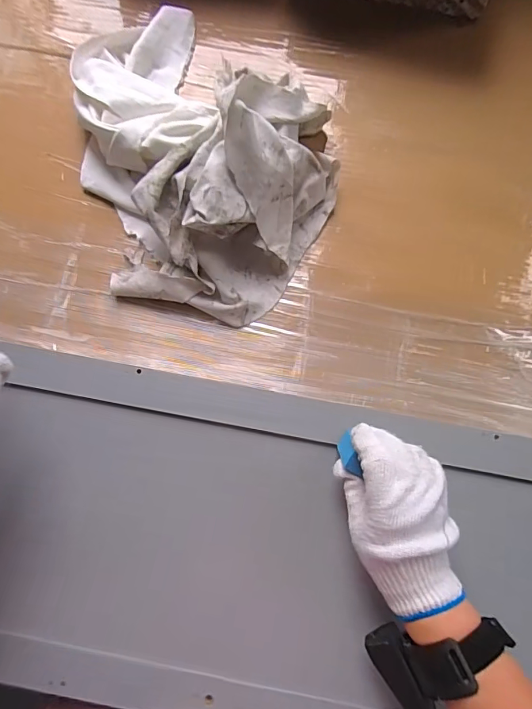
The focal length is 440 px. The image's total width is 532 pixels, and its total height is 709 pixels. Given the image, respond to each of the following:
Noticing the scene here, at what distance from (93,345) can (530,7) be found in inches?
25.59

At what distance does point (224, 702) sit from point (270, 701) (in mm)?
40

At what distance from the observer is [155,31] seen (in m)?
0.52

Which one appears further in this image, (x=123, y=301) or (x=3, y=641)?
(x=123, y=301)

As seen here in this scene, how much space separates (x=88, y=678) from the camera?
39.0 cm

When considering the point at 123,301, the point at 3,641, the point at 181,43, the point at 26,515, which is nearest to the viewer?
the point at 3,641

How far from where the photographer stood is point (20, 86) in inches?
20.94

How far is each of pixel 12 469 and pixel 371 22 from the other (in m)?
0.65

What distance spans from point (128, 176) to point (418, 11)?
40.4 centimetres

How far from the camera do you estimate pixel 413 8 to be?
54.9 cm

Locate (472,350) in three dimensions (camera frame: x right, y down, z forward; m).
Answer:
(0.212, -0.004, 0.458)

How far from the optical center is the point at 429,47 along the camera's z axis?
0.55 m

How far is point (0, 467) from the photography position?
42.0 cm

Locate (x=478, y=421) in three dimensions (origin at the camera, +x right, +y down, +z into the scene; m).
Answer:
(0.210, 0.066, 0.439)

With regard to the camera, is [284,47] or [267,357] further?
[284,47]

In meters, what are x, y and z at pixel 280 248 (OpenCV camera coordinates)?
(0.015, -0.108, 0.457)

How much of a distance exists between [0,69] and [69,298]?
0.31 meters

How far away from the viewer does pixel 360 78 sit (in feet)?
1.79

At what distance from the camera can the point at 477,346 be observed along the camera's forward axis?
0.46 metres

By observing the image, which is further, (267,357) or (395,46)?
(395,46)

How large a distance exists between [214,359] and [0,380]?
0.631 feet

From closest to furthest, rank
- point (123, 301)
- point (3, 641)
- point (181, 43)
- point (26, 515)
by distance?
point (3, 641) → point (26, 515) → point (123, 301) → point (181, 43)

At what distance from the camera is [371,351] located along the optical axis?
457mm
